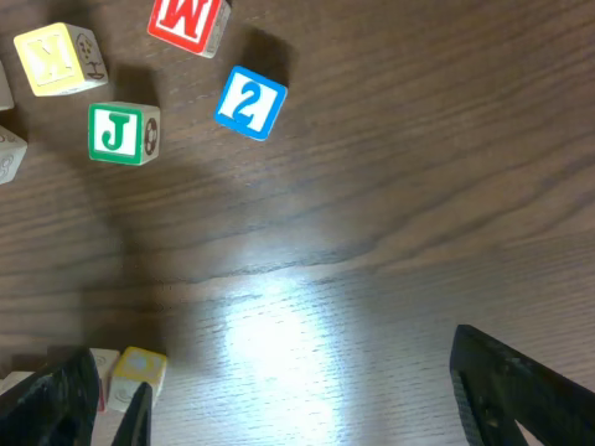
Prompt: What's the distance from my viewpoint to the green cube @ x=123, y=123?
Response: about 21.3 cm

Prompt: Tell me the gap between the fingertips and the yellowish cube @ x=57, y=48.
Response: about 19.5 cm

Prompt: Move the jaws to point at the green cube @ x=123, y=123: how far each way?
Response: left 7.4 cm, then up 3.0 cm

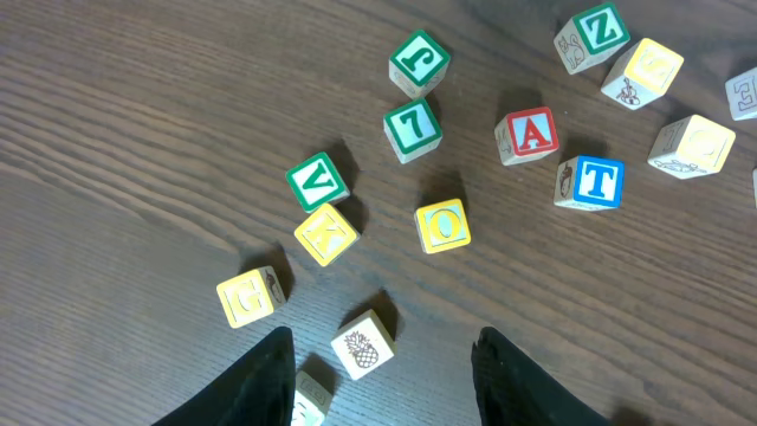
Prompt: What's the distance from my viewpoint to the plain yellowish cube @ x=251, y=294?
Response: about 24.4 cm

Prompt: Tell me the gap between the fingertips and the pineapple block @ x=363, y=347.
Response: about 15.4 cm

